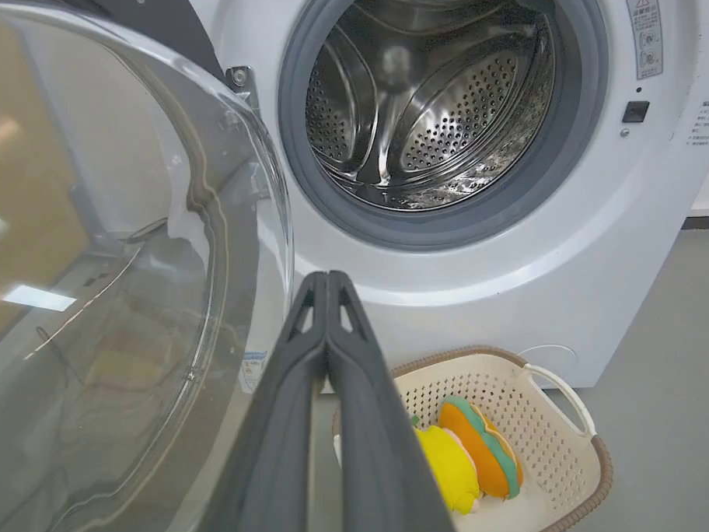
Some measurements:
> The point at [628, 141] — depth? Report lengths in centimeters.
I'd estimate 41.9 cm.
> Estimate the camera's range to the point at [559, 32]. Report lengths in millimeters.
Around 368 mm.
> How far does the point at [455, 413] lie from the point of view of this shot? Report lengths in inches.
22.2 in from the camera.
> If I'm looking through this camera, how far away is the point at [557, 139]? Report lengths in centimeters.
Approximately 43.0 cm.
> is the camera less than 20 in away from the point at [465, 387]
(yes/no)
no
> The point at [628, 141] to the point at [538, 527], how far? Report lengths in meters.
My estimate is 0.470 m.
